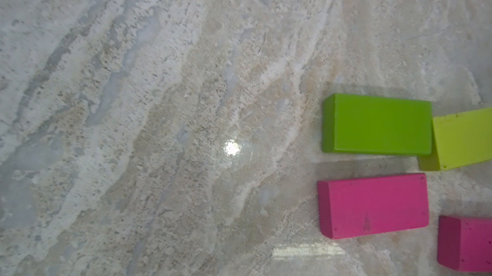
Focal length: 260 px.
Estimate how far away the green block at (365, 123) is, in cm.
14.9
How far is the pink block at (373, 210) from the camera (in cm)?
13.2
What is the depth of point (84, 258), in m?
0.127
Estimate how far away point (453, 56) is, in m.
0.169
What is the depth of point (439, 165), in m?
0.147
